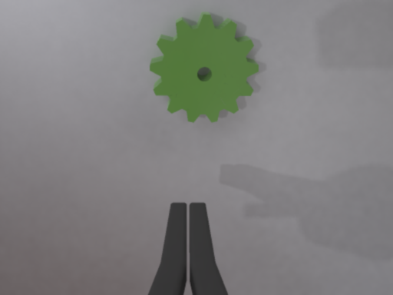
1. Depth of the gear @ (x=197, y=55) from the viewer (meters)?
About 0.126 meters.
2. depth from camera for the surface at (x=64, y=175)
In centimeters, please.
It's roughly 16.8 centimeters from the lens.
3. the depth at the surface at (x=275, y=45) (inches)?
Estimated at 5.3 inches.
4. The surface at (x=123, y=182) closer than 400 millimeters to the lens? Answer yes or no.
Yes
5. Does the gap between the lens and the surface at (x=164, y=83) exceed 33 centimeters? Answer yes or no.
No
